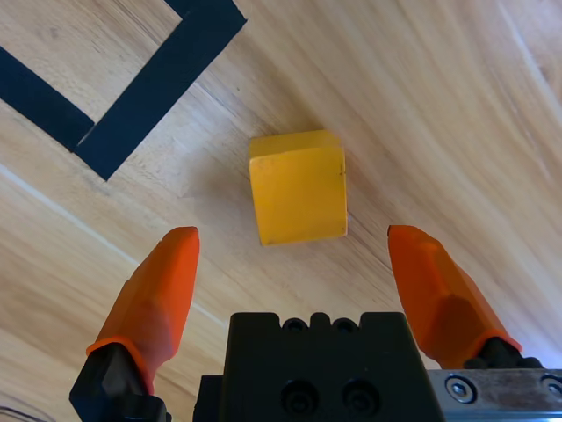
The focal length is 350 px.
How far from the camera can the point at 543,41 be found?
0.161 m

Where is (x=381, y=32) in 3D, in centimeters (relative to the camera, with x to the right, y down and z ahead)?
(4.6, -8.4, 15.5)

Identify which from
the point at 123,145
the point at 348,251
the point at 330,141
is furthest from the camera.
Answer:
the point at 348,251

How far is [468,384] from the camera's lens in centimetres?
7.6

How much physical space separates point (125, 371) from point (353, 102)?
5.69 inches

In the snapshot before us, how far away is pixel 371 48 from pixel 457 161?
0.075 m

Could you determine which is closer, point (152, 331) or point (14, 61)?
point (152, 331)

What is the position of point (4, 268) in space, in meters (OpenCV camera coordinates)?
(-0.152, 0.028, 0.187)

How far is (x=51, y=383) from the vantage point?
223 mm

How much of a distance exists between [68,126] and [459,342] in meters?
0.182

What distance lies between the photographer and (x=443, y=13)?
153mm

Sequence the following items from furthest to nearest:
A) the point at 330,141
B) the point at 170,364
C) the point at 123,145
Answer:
the point at 170,364 > the point at 123,145 > the point at 330,141

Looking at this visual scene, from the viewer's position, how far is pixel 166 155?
0.170 m

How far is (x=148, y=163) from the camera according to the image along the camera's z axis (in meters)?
0.171

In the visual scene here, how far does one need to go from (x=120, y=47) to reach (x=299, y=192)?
4.00 inches

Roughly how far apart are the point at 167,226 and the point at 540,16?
0.678ft

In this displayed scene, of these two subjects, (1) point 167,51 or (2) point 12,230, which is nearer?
(1) point 167,51

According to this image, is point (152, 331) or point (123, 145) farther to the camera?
point (123, 145)

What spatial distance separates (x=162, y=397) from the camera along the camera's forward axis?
0.235m

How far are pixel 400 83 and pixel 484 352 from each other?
0.124m

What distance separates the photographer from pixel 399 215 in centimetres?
19.3

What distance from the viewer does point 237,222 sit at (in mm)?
187

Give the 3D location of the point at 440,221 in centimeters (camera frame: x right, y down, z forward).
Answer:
(9.1, 0.2, 19.6)
